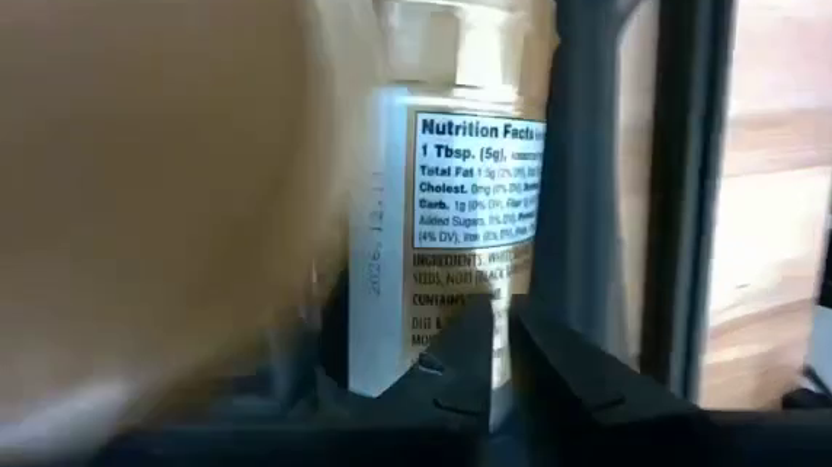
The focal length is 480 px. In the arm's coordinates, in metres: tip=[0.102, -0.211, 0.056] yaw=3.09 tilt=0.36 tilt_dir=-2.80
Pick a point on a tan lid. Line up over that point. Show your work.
Tan lid: pixel (470, 28)
Going straight down, the gripper lands at: (433, 253)
Offset right in the image ≈ -0.005 m (as if seen from straight overhead; perspective puts the point's pixel right of the landing spot)
Offset up in the image ≈ 0.064 m
Image right, in the arm's axes = (cos(yaw), sin(yaw)) = (cos(3.09), sin(3.09)) = (-0.999, 0.052)
Image up, in the arm's axes = (-sin(yaw), cos(yaw)) = (-0.052, -0.999)
Move = offset right * image right + offset up * image up = -0.005 * (-0.999, 0.052) + 0.064 * (-0.052, -0.999) = (0.002, -0.064) m
Goal = tip + move = (0.102, -0.211) + (0.002, -0.064) = (0.104, -0.275) m
Distance to move = sqrt(0.002^2 + (-0.064)^2) = 0.064 m
Lined up before the move (within 0.02 m)? 0.064 >= 0.02, so no
